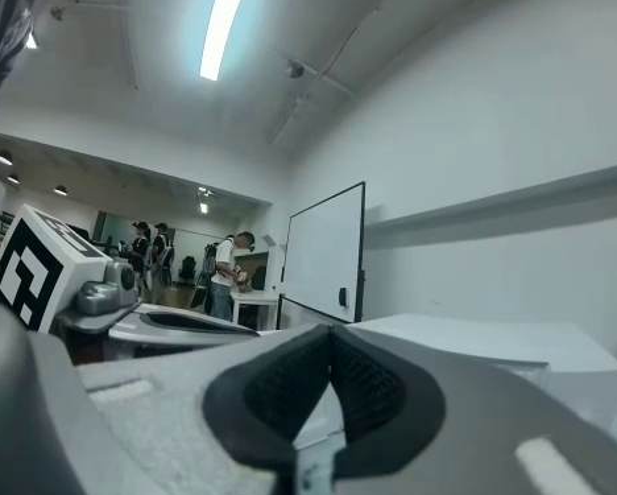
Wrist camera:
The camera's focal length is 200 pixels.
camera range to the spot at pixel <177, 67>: 1.70 m
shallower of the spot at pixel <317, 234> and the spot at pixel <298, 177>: the spot at pixel <317, 234>
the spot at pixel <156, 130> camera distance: 2.28 m
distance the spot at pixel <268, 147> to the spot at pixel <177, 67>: 1.76 m
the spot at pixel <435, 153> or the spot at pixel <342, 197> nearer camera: the spot at pixel <435, 153>
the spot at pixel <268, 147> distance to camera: 3.03 m
